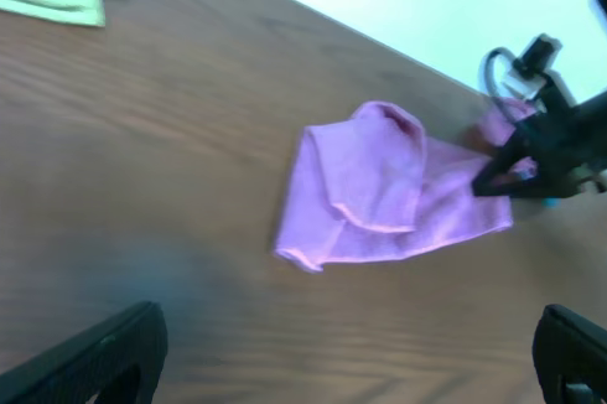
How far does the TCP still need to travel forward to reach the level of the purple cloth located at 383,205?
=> 26.1 cm.
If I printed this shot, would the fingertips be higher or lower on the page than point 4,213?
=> Lower.
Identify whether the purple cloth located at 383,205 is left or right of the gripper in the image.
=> Right.
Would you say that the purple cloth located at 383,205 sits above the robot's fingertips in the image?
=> Yes.
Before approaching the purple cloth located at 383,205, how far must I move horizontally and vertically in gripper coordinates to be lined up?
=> Right: 3.5 cm and down: 11.5 cm.
